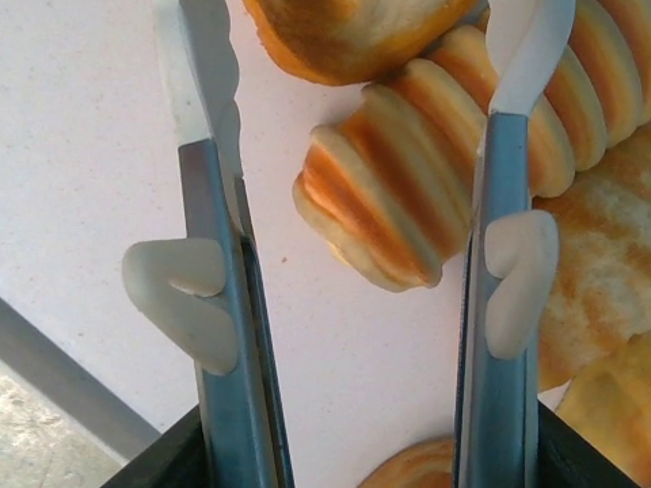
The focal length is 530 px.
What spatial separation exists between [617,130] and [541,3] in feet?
0.33

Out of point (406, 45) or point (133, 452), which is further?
point (133, 452)

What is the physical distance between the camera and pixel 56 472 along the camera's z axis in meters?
0.19

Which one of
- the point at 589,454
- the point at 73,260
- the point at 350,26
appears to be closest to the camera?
the point at 589,454

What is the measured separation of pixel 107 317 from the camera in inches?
7.23

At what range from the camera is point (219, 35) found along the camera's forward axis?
10.1 centimetres

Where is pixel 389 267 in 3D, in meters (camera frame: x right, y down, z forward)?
(0.020, 0.007, 0.165)

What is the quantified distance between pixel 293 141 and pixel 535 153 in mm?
80

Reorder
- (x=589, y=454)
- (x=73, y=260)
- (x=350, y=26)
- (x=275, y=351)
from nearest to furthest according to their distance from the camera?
(x=589, y=454) < (x=350, y=26) < (x=73, y=260) < (x=275, y=351)

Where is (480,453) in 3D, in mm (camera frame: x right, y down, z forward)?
(21, 29, 72)

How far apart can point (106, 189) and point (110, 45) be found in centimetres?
4.4

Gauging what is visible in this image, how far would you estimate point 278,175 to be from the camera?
18.5cm

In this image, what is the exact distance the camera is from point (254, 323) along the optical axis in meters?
0.08

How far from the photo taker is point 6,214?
0.557 ft

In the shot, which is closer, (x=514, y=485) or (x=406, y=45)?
(x=514, y=485)

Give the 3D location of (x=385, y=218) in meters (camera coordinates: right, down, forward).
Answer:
(0.018, -0.008, 0.160)

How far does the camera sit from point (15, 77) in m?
0.16

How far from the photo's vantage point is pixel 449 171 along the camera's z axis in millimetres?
159

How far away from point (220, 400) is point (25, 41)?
136mm

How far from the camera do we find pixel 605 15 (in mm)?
160

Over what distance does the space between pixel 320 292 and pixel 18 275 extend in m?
0.10

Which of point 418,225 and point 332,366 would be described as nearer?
point 418,225

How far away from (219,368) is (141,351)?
4.80 inches
